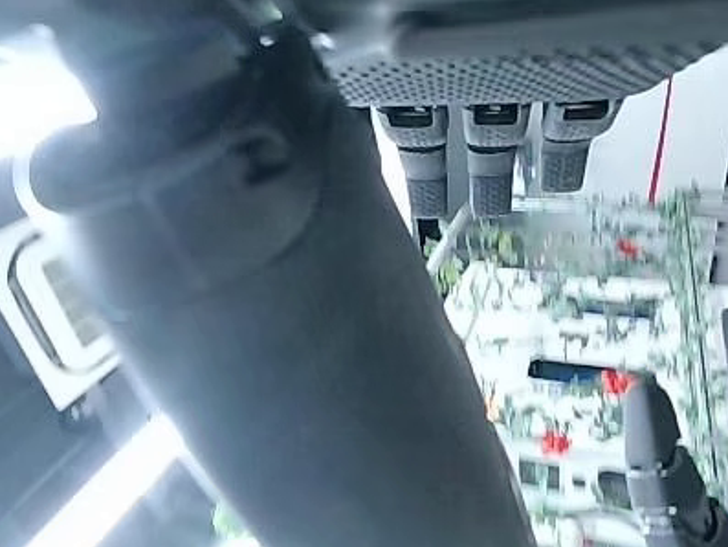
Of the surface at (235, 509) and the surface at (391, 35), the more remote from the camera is the surface at (235, 509).
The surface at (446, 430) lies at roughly 3.3 inches from the camera.
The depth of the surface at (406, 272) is 3.0 inches.
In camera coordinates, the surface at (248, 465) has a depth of 3.0 inches.
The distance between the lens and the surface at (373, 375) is 3.0 inches.
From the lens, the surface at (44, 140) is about 2.5 inches away.
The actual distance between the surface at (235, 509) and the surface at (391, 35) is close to 2.6 inches.
